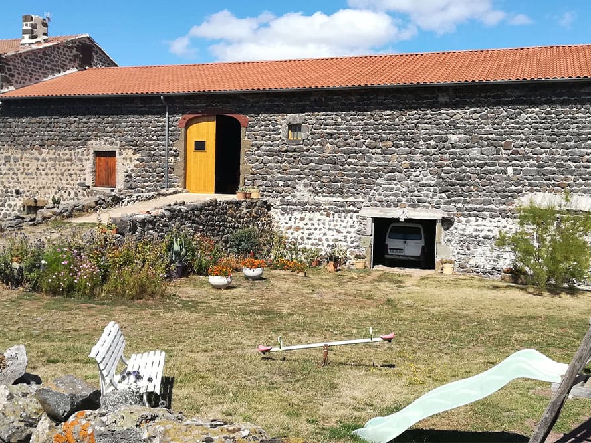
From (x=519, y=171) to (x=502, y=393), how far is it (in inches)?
368

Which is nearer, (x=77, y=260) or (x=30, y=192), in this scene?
(x=77, y=260)

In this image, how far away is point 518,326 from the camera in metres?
9.60

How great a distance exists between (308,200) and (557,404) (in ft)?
41.3

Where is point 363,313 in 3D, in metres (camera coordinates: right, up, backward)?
(1.22, -1.63, -10.36)

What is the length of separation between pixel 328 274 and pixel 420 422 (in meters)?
9.40

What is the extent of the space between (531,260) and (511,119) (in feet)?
11.6

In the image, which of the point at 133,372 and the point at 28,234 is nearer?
the point at 133,372

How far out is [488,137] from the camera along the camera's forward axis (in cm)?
1465

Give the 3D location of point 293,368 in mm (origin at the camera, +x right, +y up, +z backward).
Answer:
(-23, -1759, -7001)

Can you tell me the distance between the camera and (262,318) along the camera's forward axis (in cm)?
963

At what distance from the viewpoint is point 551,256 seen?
1320 cm

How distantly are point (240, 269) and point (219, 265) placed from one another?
71.9 inches

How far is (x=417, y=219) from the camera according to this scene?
51.2ft

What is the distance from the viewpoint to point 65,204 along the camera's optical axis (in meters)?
16.6

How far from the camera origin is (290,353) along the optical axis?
763cm

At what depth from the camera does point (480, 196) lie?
14796 mm

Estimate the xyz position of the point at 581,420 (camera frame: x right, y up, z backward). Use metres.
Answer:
(2.71, -1.88, -5.49)

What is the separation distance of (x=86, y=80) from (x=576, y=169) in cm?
1567

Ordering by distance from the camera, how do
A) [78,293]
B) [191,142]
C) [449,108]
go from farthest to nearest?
[191,142]
[449,108]
[78,293]

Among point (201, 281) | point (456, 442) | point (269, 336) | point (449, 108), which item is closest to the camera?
point (456, 442)

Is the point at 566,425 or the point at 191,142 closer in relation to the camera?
the point at 566,425

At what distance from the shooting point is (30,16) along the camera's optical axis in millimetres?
21826
